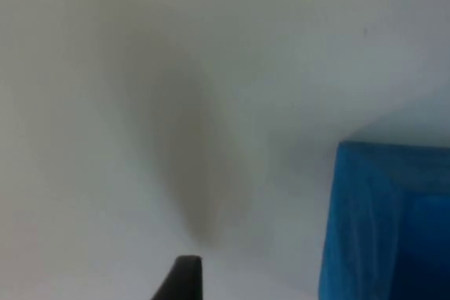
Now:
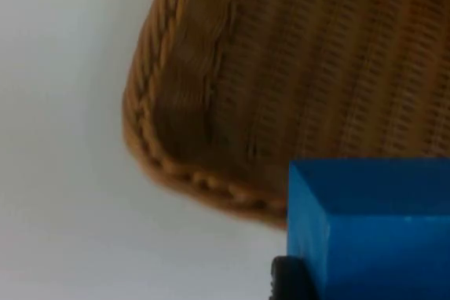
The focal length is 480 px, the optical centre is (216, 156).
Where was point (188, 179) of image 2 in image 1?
out of view
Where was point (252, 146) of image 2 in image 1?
out of view
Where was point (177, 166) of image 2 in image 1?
out of view
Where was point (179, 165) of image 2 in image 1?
out of view
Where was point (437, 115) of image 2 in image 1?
out of view
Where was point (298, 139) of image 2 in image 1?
out of view
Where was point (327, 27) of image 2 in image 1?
out of view
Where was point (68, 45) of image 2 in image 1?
out of view
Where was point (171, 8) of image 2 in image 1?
out of view
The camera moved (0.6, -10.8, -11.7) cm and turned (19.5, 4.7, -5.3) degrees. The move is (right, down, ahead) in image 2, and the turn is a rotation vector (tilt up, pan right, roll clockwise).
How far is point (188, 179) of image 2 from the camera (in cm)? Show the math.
In image 1: out of view, so can't triangulate
Depth: about 20.2 cm
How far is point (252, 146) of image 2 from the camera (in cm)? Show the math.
In image 1: out of view, so can't triangulate
Depth: about 26.0 cm
